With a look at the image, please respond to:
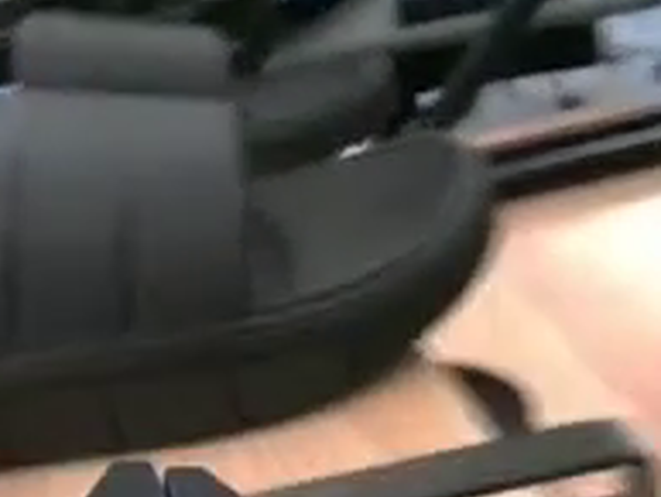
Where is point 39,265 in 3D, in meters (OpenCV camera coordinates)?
(-0.060, 0.003, 0.224)

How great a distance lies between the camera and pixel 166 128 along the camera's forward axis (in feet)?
0.836

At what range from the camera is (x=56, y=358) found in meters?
0.225

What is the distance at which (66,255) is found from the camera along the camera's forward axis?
0.738 ft

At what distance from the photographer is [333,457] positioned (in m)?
0.228

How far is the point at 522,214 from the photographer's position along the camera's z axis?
2.411 feet

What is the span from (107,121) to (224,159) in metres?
0.032

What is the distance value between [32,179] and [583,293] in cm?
43.0

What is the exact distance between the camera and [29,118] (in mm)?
255

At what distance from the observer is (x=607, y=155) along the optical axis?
772 millimetres

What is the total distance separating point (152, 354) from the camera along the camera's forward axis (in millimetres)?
227

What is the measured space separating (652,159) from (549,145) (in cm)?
6.4

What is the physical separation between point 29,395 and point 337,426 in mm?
65

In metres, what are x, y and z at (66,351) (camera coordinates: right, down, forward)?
(-0.055, 0.021, 0.225)

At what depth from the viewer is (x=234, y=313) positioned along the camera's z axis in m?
0.230

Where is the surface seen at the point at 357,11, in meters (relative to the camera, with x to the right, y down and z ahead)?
(0.020, -0.230, 1.136)
